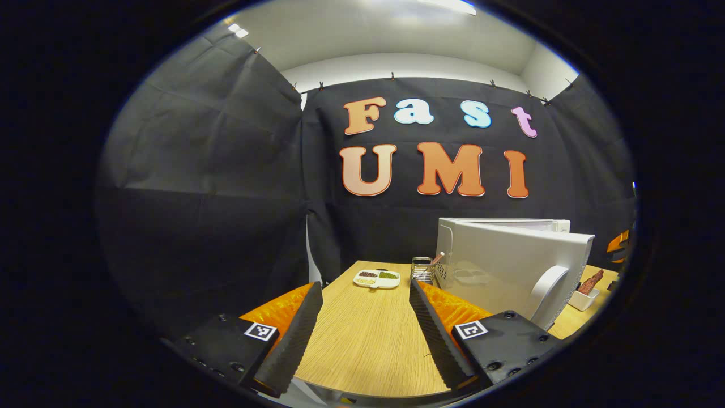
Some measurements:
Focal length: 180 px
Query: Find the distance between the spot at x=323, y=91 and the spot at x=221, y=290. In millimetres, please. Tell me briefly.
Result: The distance from the spot at x=323, y=91 to the spot at x=221, y=290 is 1485 mm.
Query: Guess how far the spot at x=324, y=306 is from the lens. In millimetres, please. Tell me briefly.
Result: From the viewpoint of this photo, the spot at x=324, y=306 is 394 mm away.
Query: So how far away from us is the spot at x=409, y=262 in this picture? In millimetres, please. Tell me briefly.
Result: The range from the camera to the spot at x=409, y=262 is 909 mm.
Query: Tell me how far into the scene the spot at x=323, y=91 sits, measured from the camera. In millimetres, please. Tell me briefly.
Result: In camera coordinates, the spot at x=323, y=91 has a depth of 1082 mm.
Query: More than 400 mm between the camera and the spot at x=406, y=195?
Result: yes
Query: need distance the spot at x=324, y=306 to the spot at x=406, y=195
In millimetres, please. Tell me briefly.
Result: Measured point to point, the spot at x=324, y=306 and the spot at x=406, y=195 are 707 mm apart.
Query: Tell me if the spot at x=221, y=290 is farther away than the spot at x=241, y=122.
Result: no
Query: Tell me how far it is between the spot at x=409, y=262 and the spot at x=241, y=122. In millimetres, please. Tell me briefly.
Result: Straight-line distance, the spot at x=409, y=262 to the spot at x=241, y=122: 1111 mm.
